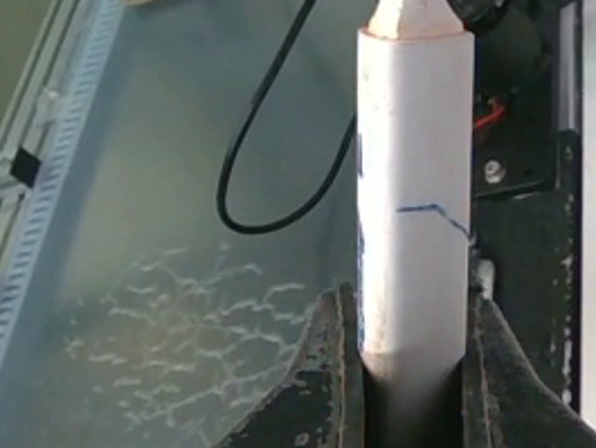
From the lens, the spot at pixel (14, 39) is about 167.8cm away.
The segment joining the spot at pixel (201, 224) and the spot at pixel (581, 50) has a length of 30.4cm.
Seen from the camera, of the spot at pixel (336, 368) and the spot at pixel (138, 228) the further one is the spot at pixel (138, 228).
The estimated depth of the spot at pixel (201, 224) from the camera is 73.6cm.
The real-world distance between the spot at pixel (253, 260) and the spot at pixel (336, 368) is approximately 57.5cm.
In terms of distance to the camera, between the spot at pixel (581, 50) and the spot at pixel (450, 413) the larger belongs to the spot at pixel (581, 50).
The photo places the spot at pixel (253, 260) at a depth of 68.2cm.
